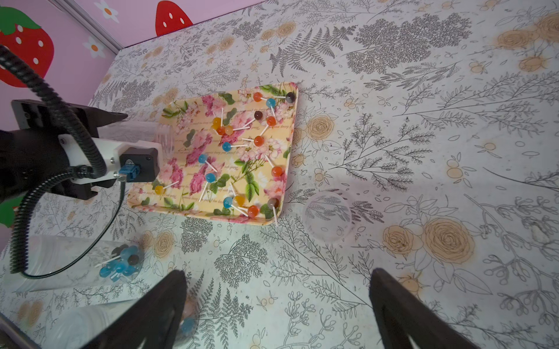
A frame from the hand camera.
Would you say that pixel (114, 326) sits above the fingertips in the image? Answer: No.
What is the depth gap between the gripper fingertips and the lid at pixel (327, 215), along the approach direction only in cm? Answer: Roughly 12.6 centimeters.
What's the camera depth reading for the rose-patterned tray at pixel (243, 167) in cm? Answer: Roughly 30.0 centimeters.
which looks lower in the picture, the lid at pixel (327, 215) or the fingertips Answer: The fingertips.
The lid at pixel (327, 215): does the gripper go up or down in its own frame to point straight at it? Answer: Down.
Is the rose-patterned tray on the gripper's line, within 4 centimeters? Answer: No.
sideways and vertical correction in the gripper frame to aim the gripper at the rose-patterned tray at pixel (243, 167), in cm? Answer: Left: 5.2 centimeters, down: 4.2 centimeters.
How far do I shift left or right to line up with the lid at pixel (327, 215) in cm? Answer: Right: 5.9 centimeters.
